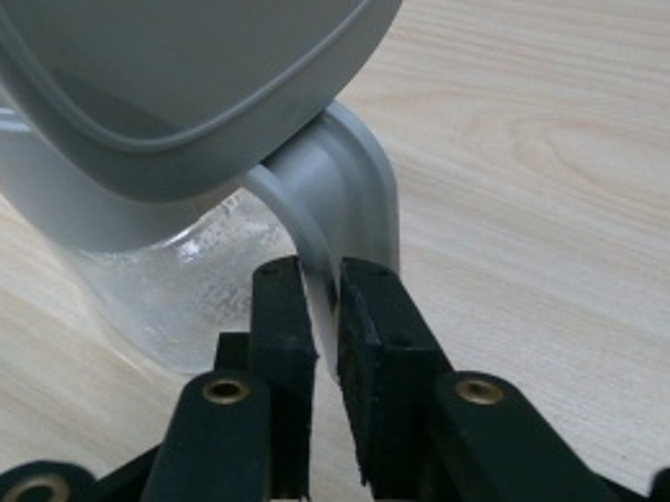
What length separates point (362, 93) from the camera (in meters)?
0.24

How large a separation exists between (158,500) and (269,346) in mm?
29

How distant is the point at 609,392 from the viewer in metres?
0.16

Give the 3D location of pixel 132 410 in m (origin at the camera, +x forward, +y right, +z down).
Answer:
(0.163, -0.062, 0.049)

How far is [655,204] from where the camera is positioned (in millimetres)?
201

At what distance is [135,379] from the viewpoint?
0.553 feet

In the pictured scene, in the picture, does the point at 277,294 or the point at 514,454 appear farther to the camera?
the point at 277,294

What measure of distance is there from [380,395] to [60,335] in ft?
0.46

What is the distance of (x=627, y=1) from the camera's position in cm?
26.7

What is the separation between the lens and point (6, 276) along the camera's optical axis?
0.635ft

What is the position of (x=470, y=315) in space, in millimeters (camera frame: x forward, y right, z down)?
(179, 41, 20)

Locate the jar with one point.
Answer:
[153,269]

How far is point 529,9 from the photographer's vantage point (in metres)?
0.27

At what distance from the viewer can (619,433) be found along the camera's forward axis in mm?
157

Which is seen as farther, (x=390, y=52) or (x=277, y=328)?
(x=390, y=52)

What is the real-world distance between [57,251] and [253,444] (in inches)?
6.67

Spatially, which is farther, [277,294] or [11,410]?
[11,410]

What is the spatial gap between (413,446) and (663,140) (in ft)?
0.61
